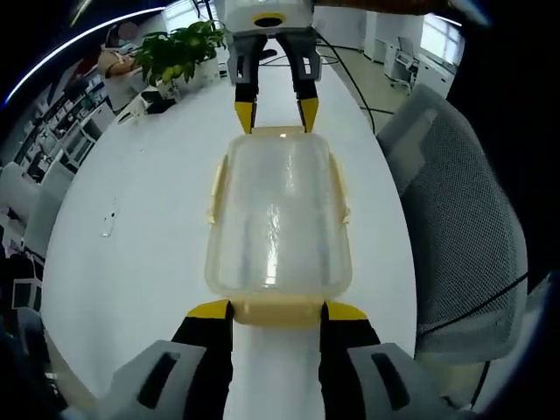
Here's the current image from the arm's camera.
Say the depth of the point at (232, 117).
40.1 centimeters
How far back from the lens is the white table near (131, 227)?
28.0 centimeters
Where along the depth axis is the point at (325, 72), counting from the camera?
53.1 centimeters
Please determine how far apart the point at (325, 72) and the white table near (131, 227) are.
78.3 centimeters
